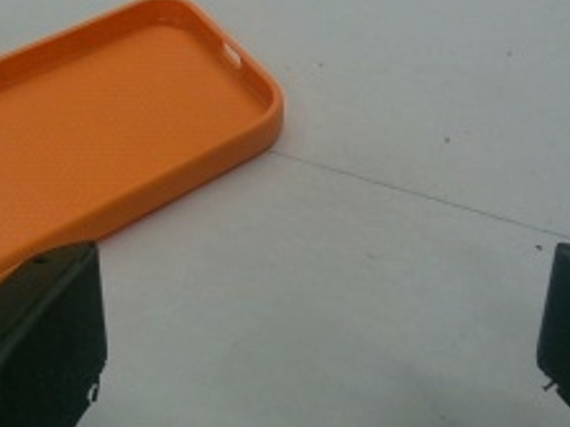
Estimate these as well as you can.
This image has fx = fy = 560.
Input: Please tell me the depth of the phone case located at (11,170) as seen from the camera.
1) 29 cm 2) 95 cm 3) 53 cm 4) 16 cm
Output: 4
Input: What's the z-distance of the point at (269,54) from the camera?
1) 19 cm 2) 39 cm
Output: 1
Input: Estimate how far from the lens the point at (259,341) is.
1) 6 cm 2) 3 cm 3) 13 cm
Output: 3
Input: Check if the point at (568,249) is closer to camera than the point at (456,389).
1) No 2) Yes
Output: 2
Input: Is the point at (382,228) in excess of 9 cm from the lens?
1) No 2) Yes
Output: 2
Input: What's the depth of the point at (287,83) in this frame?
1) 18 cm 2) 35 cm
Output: 1
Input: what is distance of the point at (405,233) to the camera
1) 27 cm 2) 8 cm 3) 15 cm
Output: 3
